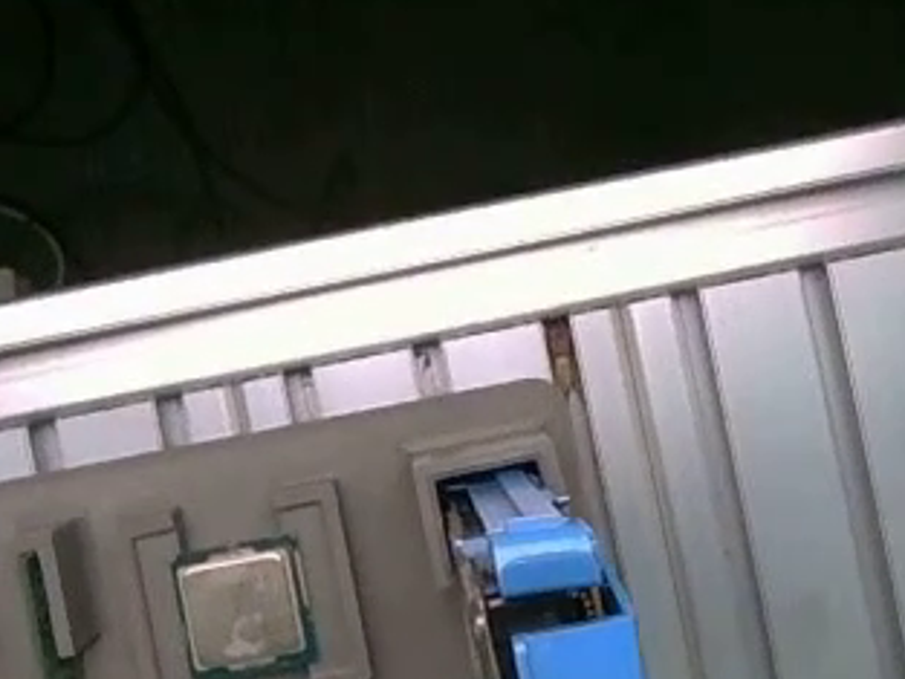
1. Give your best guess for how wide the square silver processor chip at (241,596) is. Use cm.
To fit around the square silver processor chip at (241,596), the fingers should spread 3.4 cm.
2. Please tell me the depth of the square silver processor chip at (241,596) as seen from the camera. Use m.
Relative to the camera, the square silver processor chip at (241,596) sits at a depth of 0.324 m.
